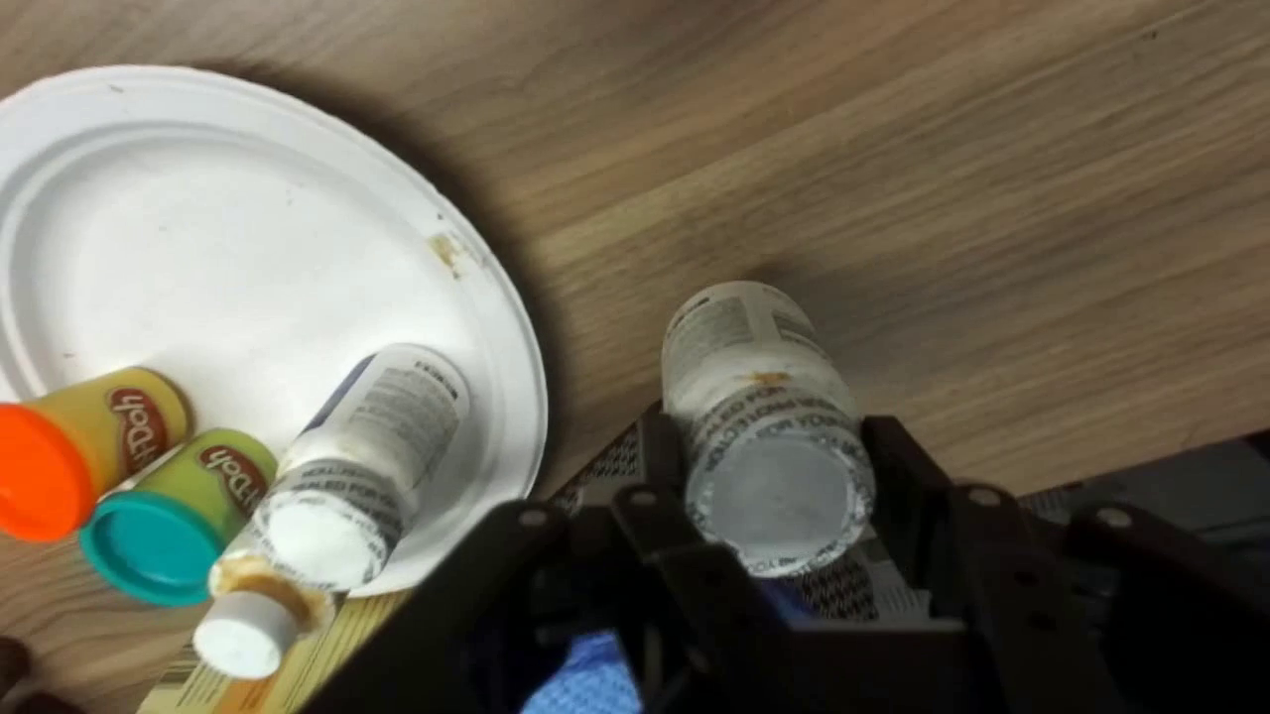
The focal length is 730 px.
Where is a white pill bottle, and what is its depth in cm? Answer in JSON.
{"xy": [756, 395], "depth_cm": 15.5}
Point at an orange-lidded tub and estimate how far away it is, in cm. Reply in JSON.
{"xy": [85, 434], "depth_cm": 24.7}
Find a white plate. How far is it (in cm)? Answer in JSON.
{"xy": [235, 249], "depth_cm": 25.7}
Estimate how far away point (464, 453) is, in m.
0.28
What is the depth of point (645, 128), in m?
0.23
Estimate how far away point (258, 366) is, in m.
0.28
